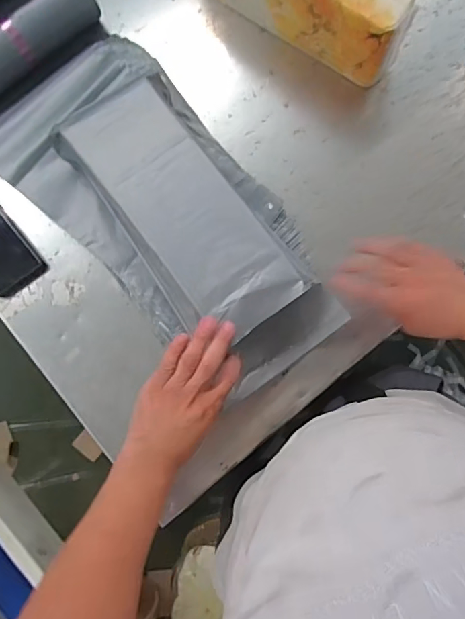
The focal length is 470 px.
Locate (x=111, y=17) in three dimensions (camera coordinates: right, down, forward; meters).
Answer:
(-0.183, -0.450, 0.738)

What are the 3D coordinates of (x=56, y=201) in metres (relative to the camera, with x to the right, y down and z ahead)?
(-0.244, -0.154, 0.689)

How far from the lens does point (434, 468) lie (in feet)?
0.969

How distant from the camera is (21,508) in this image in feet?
2.864

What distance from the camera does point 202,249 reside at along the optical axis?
0.562 m

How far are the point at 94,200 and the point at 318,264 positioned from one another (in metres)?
0.330

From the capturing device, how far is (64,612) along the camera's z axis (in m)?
0.408

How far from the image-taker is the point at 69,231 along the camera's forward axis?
27.08 inches

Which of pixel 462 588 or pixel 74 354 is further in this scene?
pixel 74 354

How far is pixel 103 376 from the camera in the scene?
666 mm

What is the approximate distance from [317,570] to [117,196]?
1.554ft

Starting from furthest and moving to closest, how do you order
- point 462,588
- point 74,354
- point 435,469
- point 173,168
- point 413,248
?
1. point 74,354
2. point 173,168
3. point 413,248
4. point 435,469
5. point 462,588

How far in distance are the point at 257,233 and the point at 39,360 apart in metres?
0.351

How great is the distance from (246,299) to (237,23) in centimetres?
47.0

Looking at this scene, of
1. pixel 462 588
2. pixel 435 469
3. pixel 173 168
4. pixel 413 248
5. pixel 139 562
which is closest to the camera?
pixel 462 588

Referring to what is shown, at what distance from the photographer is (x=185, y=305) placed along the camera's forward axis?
0.580 meters

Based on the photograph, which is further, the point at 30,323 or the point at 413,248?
the point at 30,323

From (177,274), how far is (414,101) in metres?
0.458

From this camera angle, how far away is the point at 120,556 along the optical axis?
1.482 ft

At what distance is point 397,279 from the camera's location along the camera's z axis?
0.527m

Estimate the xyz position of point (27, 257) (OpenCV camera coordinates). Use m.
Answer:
(-0.281, -0.074, 0.688)

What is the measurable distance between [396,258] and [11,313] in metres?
0.522

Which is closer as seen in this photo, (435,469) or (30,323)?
(435,469)
